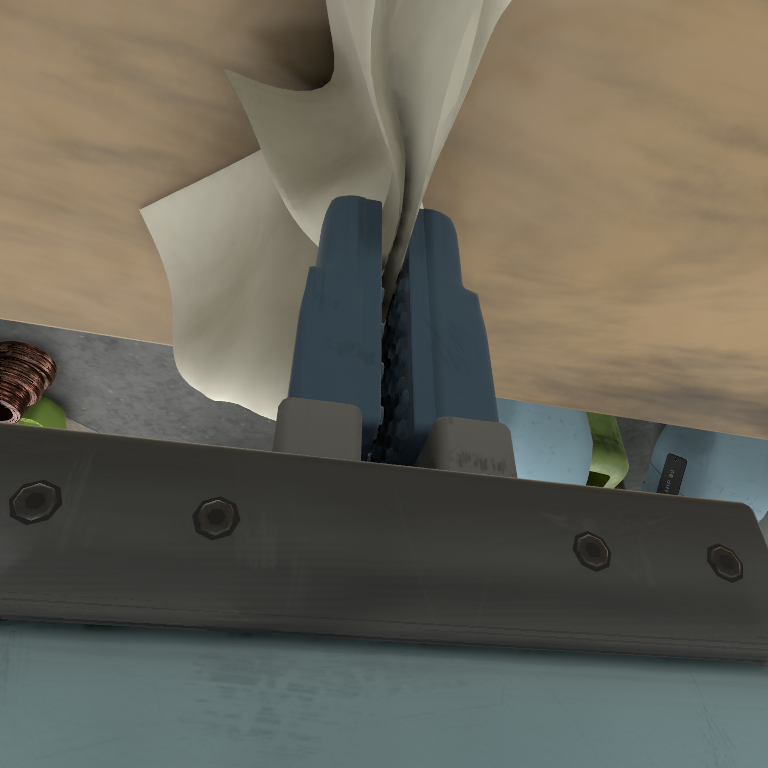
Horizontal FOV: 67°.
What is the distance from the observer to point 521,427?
2.677ft

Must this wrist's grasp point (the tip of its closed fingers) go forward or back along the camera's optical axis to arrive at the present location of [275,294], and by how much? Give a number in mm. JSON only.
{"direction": "forward", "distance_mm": 64}

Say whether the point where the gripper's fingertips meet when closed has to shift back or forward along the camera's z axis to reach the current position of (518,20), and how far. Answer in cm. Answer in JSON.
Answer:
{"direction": "forward", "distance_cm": 6.4}

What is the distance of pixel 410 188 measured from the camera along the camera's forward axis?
0.10 meters

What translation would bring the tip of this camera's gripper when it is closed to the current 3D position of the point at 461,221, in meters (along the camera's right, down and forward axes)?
(0.036, -0.047, 0.127)

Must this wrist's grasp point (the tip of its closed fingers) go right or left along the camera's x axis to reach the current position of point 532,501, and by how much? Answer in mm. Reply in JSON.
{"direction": "right", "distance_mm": 20}

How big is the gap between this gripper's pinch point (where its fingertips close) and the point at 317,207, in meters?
0.04

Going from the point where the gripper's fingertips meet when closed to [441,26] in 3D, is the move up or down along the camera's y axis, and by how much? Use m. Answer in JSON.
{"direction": "up", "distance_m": 0.025}

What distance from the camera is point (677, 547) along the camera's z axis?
72 mm

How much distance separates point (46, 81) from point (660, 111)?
0.22 m

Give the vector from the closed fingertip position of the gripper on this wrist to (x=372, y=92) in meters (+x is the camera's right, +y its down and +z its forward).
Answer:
(0.000, -0.017, -0.045)

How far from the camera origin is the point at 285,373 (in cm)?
17.2

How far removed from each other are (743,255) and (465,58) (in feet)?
0.81

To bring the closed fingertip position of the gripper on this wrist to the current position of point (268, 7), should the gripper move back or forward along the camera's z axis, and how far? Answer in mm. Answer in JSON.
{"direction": "forward", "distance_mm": 61}

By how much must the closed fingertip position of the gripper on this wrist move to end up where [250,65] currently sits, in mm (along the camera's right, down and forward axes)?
(-45, -87, 75)

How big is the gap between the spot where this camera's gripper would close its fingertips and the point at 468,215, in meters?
0.14

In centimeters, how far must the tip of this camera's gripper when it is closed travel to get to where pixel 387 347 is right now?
2.5

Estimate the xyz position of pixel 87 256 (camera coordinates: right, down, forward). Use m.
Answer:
(-0.138, -0.059, 0.272)

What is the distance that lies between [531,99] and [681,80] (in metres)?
0.05

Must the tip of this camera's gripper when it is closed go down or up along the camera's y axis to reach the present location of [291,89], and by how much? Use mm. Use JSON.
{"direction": "up", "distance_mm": 82}
